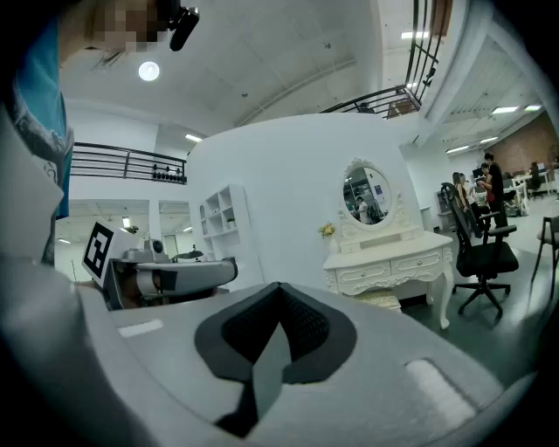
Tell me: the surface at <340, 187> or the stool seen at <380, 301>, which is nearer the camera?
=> the stool seen at <380, 301>
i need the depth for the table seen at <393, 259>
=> 0.72m
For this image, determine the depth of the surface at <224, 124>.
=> 4.41m
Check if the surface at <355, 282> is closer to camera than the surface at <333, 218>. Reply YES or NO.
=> YES
